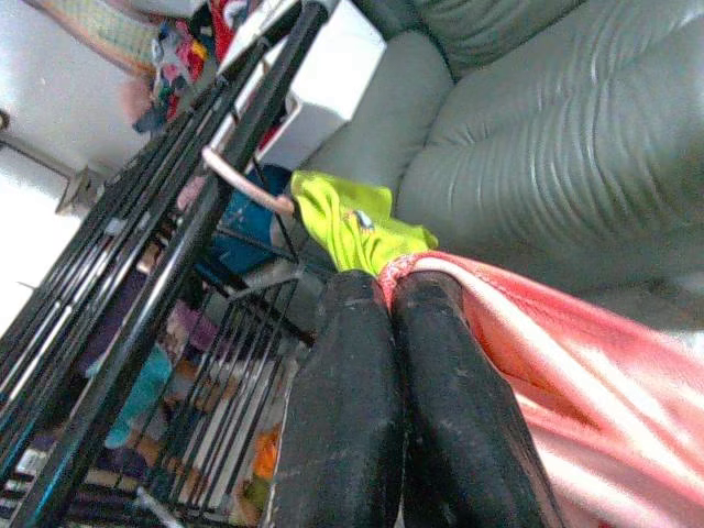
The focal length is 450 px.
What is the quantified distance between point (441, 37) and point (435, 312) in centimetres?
108.9

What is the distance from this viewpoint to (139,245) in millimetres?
352

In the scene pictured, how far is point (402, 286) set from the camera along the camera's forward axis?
8.9 cm

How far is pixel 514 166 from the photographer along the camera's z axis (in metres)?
0.69

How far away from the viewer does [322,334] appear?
0.07 meters

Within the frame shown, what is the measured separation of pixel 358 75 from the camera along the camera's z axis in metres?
1.03

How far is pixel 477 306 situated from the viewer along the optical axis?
0.09 metres

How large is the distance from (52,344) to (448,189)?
2.037 feet

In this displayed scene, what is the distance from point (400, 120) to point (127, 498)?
0.93m

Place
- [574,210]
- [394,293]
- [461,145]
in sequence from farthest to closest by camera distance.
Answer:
[461,145] > [574,210] > [394,293]

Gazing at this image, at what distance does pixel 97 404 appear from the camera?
22.5cm

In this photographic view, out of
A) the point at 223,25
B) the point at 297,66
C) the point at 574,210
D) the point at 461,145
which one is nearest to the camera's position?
the point at 297,66

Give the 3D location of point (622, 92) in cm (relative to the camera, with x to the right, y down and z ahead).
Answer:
(36.1, -22.9, 59.3)

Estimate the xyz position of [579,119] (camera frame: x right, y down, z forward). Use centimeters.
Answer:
(32.3, -20.6, 63.1)

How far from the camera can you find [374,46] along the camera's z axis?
1.09m

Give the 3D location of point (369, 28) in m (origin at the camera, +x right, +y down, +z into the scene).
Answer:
(0.038, -0.583, 1.096)

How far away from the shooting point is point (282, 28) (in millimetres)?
448

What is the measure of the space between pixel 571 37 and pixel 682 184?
0.39 m

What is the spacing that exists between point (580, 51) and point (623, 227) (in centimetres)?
32.4

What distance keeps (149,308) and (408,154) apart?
74.5 cm

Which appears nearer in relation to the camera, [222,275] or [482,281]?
[482,281]

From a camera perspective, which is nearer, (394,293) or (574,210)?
(394,293)

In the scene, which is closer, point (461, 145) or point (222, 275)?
point (461, 145)
